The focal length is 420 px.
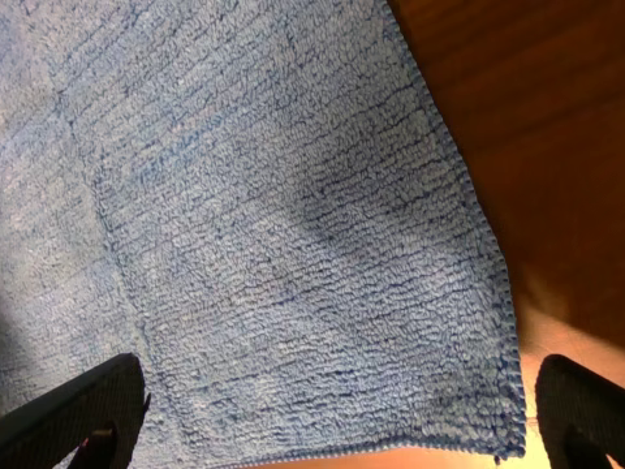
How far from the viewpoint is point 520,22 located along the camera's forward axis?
10.3 cm

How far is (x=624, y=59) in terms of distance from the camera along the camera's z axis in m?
0.09

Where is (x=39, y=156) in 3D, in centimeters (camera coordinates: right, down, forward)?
(-13.1, -3.7, 20.8)

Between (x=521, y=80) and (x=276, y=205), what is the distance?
84mm

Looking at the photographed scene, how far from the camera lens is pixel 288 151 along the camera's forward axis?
142 mm

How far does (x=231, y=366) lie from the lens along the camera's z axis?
16.9cm

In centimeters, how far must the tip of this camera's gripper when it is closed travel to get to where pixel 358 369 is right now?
5.0

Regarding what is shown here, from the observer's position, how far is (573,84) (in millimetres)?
99

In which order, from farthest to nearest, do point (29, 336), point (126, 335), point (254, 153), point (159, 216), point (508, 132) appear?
point (29, 336) > point (126, 335) > point (159, 216) > point (254, 153) > point (508, 132)

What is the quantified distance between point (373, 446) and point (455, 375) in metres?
0.04

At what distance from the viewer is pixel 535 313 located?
111 millimetres

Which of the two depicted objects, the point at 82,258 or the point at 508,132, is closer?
the point at 508,132

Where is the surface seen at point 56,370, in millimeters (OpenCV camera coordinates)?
(-134, 72, 229)

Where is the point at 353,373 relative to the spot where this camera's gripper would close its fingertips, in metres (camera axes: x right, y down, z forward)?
(0.009, 0.013, 0.048)

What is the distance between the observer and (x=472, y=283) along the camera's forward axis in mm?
119

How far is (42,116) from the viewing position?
0.20 m

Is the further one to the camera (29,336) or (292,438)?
(29,336)

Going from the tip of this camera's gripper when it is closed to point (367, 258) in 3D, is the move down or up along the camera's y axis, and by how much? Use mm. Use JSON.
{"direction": "up", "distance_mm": 27}

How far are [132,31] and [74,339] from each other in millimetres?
149

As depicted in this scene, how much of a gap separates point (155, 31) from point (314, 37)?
0.225 ft

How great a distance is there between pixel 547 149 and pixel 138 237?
15.7 cm

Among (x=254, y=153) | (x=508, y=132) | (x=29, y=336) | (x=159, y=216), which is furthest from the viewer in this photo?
(x=29, y=336)

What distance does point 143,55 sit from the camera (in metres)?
0.17

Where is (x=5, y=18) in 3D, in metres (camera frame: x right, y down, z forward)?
(-0.143, -0.101, 0.203)

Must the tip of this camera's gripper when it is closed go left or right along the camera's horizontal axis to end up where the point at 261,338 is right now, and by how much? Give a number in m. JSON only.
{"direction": "left", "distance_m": 0.024}

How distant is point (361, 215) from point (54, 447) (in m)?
0.09
